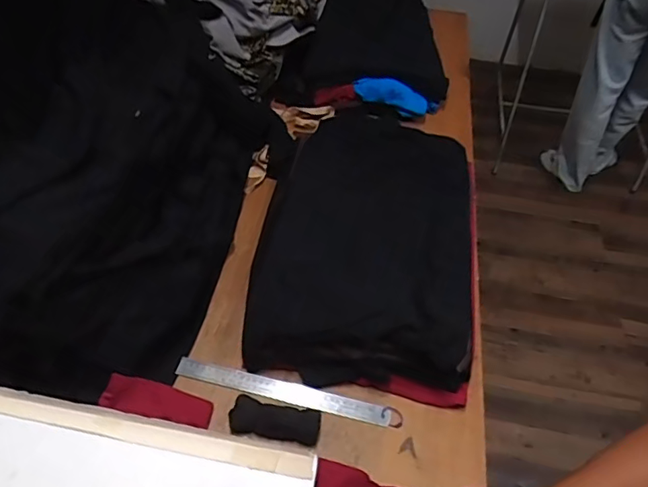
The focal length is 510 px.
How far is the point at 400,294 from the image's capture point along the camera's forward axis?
35.50 inches

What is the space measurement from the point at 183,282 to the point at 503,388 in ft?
4.064

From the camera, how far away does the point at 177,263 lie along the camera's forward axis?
731 millimetres

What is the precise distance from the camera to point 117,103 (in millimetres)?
705

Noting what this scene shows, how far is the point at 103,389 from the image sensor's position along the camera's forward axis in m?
0.728

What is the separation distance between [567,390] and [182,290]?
4.603 feet

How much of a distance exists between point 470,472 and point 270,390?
305 mm

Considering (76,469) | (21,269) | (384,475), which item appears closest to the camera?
(76,469)

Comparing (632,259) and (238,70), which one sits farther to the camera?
(632,259)

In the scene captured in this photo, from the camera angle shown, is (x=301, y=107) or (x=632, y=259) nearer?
(x=301, y=107)

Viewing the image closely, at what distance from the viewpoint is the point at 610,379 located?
1.687 meters

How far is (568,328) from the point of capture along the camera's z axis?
1802 millimetres

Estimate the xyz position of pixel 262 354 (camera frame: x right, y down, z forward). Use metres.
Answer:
(-0.092, 0.166, 0.767)

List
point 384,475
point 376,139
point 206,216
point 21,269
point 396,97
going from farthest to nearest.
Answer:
1. point 396,97
2. point 376,139
3. point 206,216
4. point 384,475
5. point 21,269

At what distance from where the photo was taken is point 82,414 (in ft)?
1.883

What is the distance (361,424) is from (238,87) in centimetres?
68.4

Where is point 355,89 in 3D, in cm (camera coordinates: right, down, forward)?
(7.3, -34.9, 116.8)

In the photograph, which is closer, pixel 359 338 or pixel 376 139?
pixel 359 338

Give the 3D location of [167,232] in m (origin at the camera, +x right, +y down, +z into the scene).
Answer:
(-0.219, -0.016, 0.720)

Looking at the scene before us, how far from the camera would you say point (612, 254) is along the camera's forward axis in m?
2.061

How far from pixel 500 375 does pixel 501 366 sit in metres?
0.033

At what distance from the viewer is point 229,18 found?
1.056 meters

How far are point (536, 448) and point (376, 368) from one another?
39.89 inches
